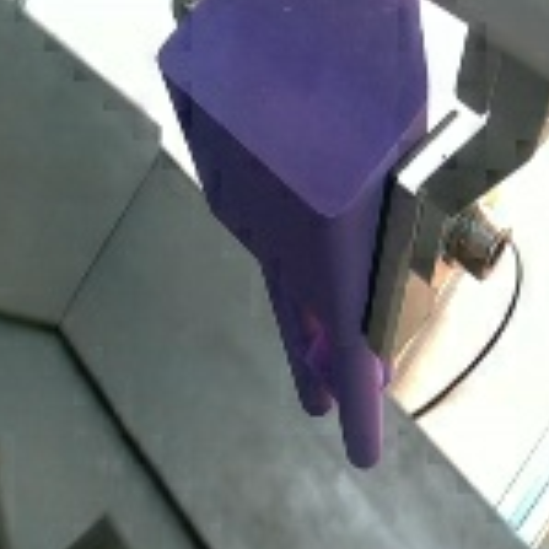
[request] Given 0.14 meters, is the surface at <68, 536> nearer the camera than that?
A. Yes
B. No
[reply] B.
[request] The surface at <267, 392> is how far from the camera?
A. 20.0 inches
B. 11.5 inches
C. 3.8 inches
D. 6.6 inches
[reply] A.
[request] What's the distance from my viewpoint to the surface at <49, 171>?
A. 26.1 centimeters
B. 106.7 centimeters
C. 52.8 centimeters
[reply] C.
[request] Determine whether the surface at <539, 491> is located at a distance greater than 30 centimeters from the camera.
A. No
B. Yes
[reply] B.
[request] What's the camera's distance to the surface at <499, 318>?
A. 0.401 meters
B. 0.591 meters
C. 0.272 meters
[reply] B.
